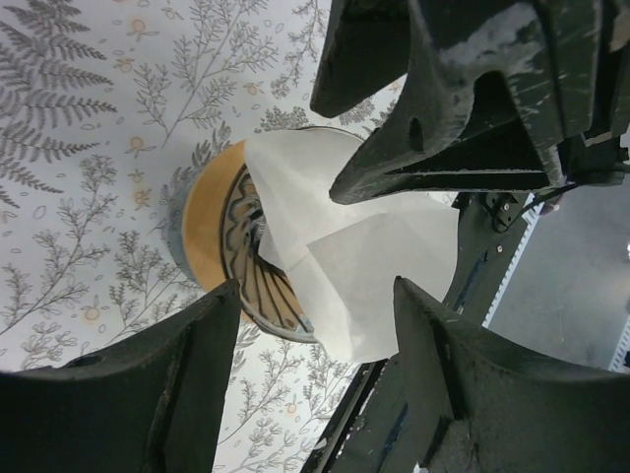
Q1. What's the distance from my viewpoint to the spot at (x=240, y=163) in centimetres? Leave out the unit.
A1. 22.8

Q2. If I'm looking through this camera, how far away is the spot at (x=122, y=98) in centimetres? Leave out the unit.
A2. 28.9

Q3. distance from camera to the spot at (x=509, y=135) in centimetres? Leave out the unit.
A3. 11.2

Q4. Tell me how far into the scene the spot at (x=357, y=169) sits, measured from the camera. [centimetres] Leave out the unit.
A4. 12.8

Q5. Can you tell how far the spot at (x=438, y=389) is from the camera in centimetres? Leave out the unit.
A5. 9.1

Q6. Taking depth into account, what's the distance between the spot at (x=141, y=362) and the spot at (x=357, y=169) in centimetres? Leave out the unit.
A6. 8.6

Q7. depth of the spot at (x=586, y=174)
[centimetres] Leave out the unit.
A7. 41.8

